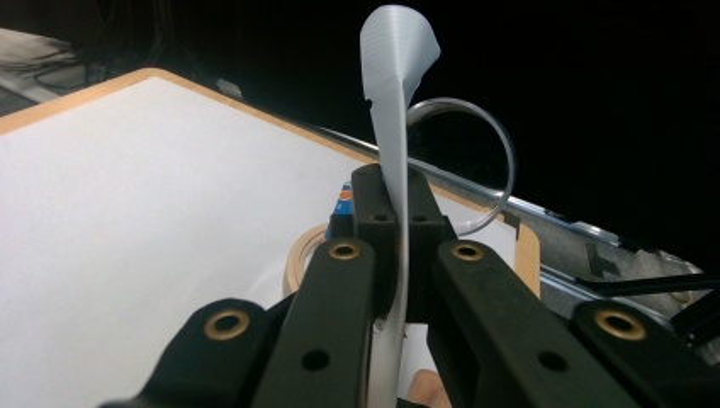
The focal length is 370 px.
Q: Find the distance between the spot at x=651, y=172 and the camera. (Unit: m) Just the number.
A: 1.172
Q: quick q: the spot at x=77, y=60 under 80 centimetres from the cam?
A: no
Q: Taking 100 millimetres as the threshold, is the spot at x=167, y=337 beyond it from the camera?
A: yes
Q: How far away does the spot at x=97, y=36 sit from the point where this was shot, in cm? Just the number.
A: 152.2
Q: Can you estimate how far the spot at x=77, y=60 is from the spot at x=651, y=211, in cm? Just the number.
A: 245.4
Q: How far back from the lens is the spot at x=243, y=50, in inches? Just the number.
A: 53.3
